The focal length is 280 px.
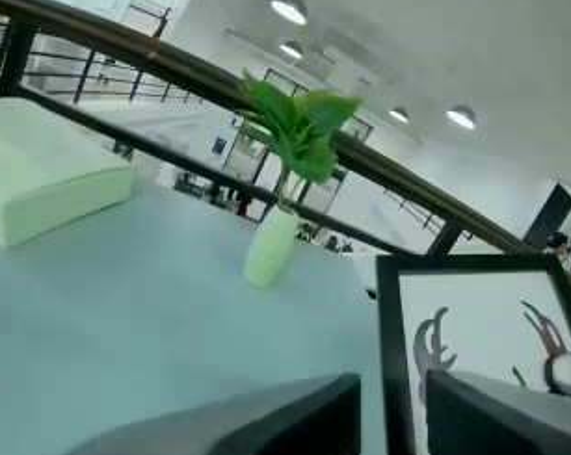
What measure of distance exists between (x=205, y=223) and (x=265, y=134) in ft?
0.813

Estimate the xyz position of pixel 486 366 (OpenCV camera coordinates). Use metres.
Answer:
(0.106, 0.081, 0.118)

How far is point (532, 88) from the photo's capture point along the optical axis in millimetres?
2801

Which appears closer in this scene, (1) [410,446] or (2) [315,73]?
(1) [410,446]

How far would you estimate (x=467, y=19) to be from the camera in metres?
2.699

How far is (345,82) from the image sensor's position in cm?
558.7

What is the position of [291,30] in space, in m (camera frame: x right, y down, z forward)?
(-0.149, -3.925, 5.202)

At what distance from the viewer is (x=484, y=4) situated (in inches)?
90.55

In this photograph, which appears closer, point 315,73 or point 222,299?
point 222,299

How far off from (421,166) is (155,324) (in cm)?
665.2

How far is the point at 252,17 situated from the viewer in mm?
5018

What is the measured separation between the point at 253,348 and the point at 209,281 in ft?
0.407

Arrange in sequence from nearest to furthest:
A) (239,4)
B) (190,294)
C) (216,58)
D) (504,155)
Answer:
(190,294)
(504,155)
(239,4)
(216,58)

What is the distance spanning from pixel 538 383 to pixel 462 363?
5.3 centimetres

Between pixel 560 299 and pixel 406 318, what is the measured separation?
0.394 feet

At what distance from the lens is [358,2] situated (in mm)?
3688

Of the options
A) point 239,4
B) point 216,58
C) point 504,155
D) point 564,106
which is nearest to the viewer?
point 564,106

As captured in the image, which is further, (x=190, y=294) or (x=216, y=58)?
(x=216, y=58)

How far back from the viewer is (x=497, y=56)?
9.371 ft

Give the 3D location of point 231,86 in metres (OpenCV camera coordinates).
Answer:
(-0.137, -0.317, 0.641)

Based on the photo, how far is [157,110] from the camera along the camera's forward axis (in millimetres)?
4742

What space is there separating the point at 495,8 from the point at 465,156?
3289 millimetres

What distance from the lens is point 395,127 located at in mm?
6347
